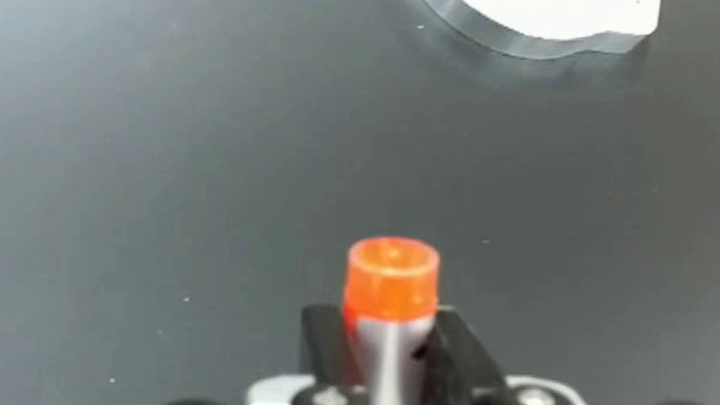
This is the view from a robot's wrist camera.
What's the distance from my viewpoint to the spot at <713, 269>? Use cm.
49.9 cm.

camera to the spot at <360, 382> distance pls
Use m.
0.137 m.

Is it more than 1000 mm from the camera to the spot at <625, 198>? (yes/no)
No.

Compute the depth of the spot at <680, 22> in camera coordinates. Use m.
0.590 m.

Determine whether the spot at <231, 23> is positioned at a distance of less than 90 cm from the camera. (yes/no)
Yes.

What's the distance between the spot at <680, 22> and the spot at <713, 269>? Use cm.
17.5 cm.

